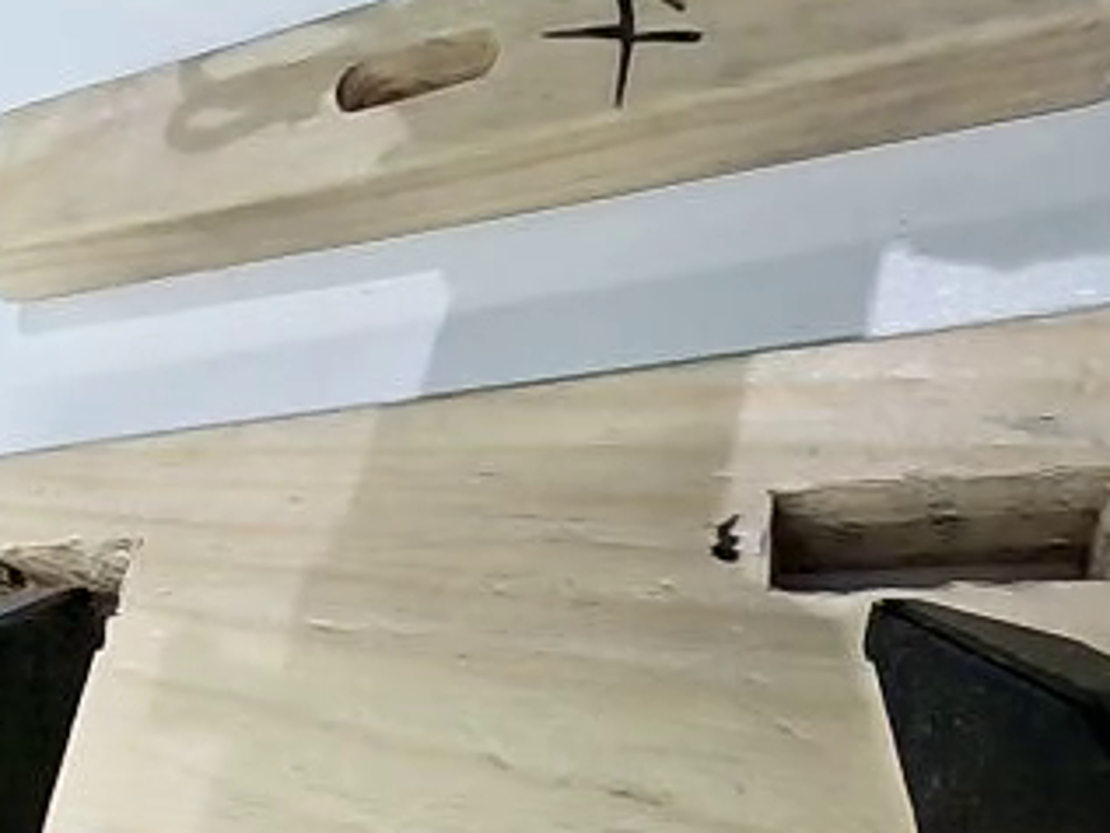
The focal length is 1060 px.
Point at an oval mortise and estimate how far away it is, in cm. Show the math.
Pixel: (432, 64)
Edges: (338, 93), (500, 46)
Span in the image = sqrt((500 - 338)**2 + (93 - 46)**2) = 169 px
Real span ~ 3.1 cm
Depth = focal length * real span / span in the image = 1060 * 3.1 / 169 = 19.4 cm
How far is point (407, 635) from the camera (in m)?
0.147
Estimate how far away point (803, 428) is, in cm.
13.0
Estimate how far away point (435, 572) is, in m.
0.147
